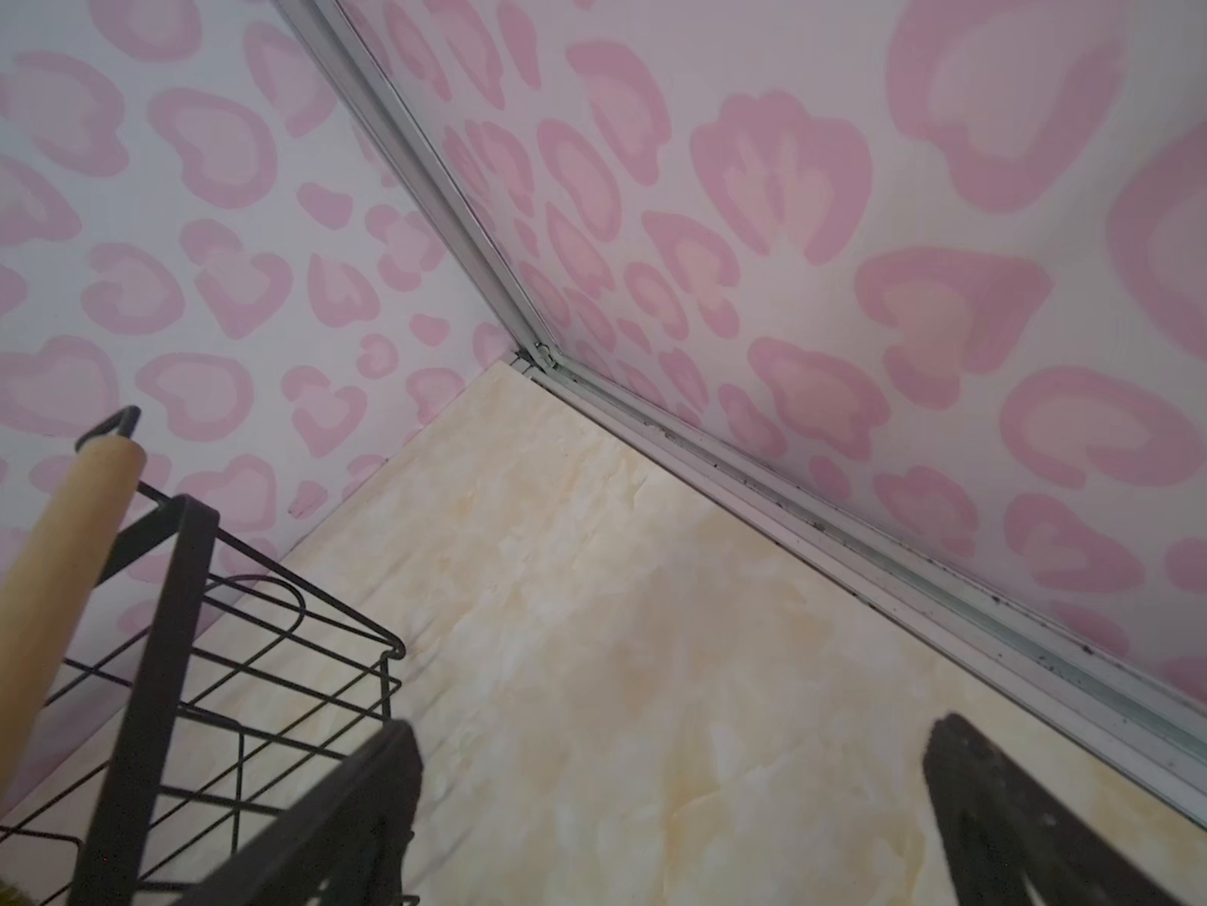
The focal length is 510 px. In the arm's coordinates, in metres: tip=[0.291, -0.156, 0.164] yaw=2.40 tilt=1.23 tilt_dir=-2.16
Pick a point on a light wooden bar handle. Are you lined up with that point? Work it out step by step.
Light wooden bar handle: at (64, 577)
Where the gripper would land if it went straight down: (820, 852)
Offset right in the picture ≈ -0.181 m
Offset up in the picture ≈ 0.054 m
Picture right, in the arm's axes = (cos(yaw), sin(yaw)) = (cos(2.40), sin(2.40)) = (-0.737, 0.675)
Picture up, in the arm's axes = (-sin(yaw), cos(yaw)) = (-0.675, -0.737)
Move = offset right × picture right + offset up × picture up = -0.181 × (-0.737, 0.675) + 0.054 × (-0.675, -0.737) = (0.097, -0.162) m
Goal = tip + move = (0.291, -0.156) + (0.097, -0.162) = (0.388, -0.318) m
Distance to move = √(0.097² + (-0.162)²) = 0.189 m
Lined up (within 0.02 m)? 0.189 ≥ 0.02, so no
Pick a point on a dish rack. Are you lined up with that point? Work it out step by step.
Dish rack: at (205, 826)
Where the gripper would land if it went straight down: (820, 852)
Offset right in the picture ≈ -0.375 m
Offset up in the picture ≈ 0.027 m
Picture right, in the arm's axes = (cos(yaw), sin(yaw)) = (cos(2.40), sin(2.40)) = (-0.737, 0.675)
Picture up, in the arm's axes = (-sin(yaw), cos(yaw)) = (-0.675, -0.737)
Move = offset right × picture right + offset up × picture up = -0.375 × (-0.737, 0.675) + 0.027 × (-0.675, -0.737) = (0.258, -0.273) m
Goal = tip + move = (0.291, -0.156) + (0.258, -0.273) = (0.549, -0.429) m
Distance to move = √(0.258² + (-0.273)²) = 0.376 m
Lined up (within 0.02 m)? 0.376 ≥ 0.02, so no
